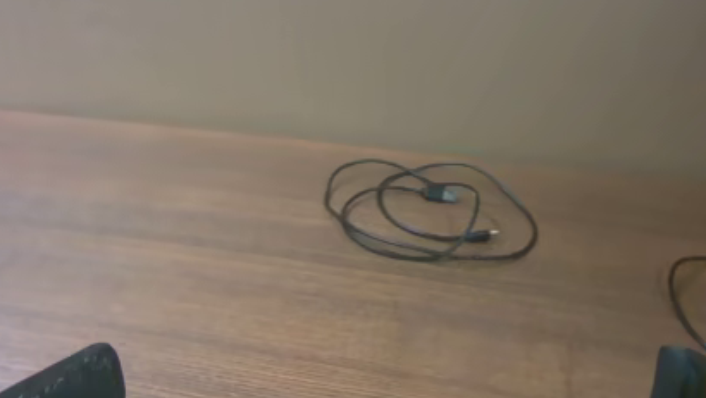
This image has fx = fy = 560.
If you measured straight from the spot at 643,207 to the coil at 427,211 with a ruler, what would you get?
212 mm.

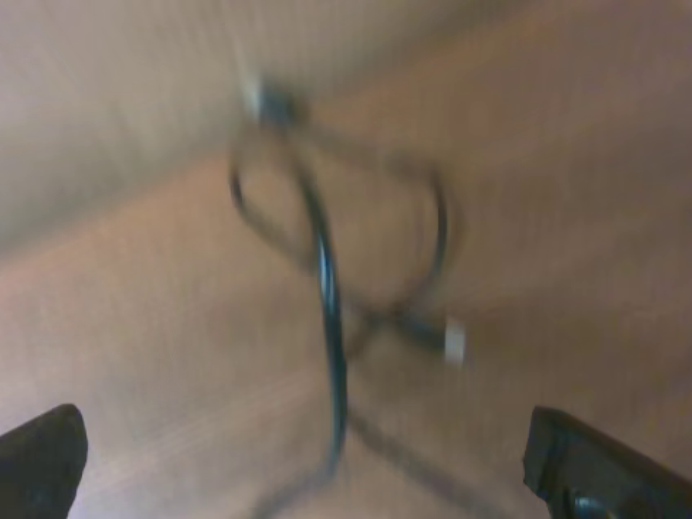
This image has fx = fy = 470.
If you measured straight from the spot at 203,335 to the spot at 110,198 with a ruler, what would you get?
81 mm.

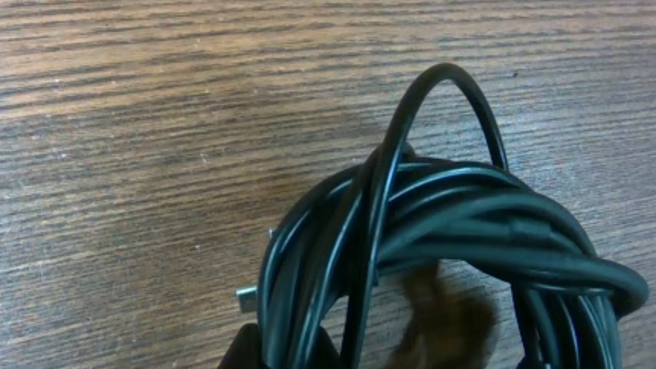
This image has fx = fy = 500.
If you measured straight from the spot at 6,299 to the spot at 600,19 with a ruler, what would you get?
187 mm.

